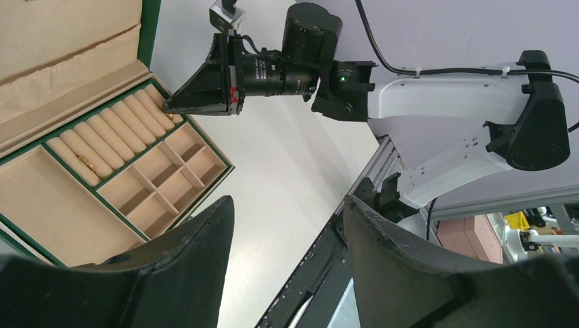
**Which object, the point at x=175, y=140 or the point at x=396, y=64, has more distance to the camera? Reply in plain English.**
It would be the point at x=396, y=64.

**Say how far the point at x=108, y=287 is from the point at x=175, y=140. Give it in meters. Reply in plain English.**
Around 0.367 meters, point to point.

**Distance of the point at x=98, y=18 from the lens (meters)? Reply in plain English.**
Depth: 0.280 meters.

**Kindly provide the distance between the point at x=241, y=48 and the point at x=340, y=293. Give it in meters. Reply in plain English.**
About 0.484 meters apart.

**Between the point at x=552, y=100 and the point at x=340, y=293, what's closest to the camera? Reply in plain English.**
The point at x=552, y=100, by the look of it.

